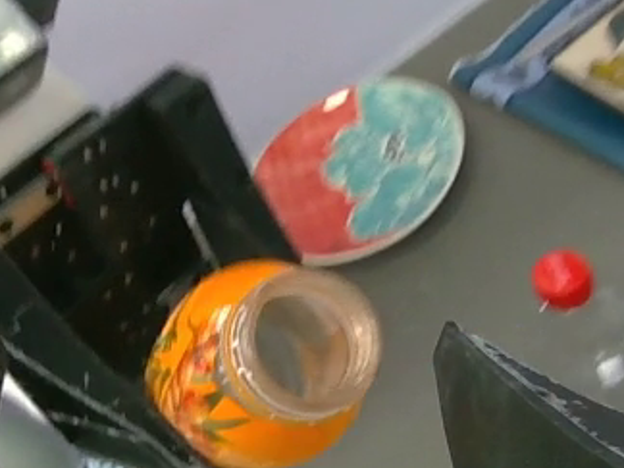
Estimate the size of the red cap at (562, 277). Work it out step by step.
Real size ≈ 3.0 cm
Endpoints: (562, 251), (562, 309)
Size in the image = 309 − 251 = 58 px
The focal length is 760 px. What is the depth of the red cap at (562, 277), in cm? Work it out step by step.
Depth = focal length × real size ÷ size in the image = 760 × 3.0 ÷ 58 = 39.3 cm
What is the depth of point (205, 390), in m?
0.20
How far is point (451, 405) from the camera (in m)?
0.14
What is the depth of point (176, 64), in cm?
78.5
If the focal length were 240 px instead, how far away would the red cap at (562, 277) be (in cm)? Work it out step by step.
Depth = focal length × real size ÷ size in the image = 240 × 3.0 ÷ 58 = 12.4 cm
